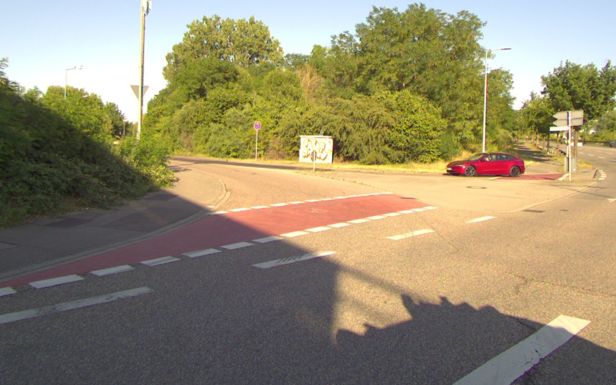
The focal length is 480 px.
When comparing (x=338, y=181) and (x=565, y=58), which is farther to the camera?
(x=565, y=58)

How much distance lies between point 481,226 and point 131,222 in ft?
22.6

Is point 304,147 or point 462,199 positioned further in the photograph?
point 304,147

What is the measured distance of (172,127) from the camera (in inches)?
1798

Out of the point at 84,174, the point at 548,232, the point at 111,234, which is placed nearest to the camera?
the point at 111,234

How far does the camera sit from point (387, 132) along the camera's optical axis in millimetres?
35878

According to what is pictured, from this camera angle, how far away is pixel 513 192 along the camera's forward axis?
17.2m

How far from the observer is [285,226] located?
911 centimetres

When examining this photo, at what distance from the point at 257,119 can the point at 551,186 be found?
70.4ft

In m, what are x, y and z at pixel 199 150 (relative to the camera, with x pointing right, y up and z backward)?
(-9.79, 3.61, -42.51)

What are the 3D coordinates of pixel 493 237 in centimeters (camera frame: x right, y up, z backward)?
(320, -73, -869)

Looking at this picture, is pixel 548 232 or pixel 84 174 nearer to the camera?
pixel 548 232

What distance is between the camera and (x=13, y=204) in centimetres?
857

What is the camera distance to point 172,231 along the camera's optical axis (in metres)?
8.41

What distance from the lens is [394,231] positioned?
8.95 metres

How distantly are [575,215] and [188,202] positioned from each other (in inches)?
364

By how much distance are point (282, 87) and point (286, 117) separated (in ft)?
21.9

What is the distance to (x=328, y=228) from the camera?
9.06 metres

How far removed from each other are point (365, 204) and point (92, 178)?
22.1ft

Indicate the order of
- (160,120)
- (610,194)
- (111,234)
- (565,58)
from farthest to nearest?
1. (160,120)
2. (565,58)
3. (610,194)
4. (111,234)

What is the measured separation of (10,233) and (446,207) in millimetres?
9823

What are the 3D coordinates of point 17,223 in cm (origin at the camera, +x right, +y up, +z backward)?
(-500, -52, -798)

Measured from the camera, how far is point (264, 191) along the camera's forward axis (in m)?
14.7
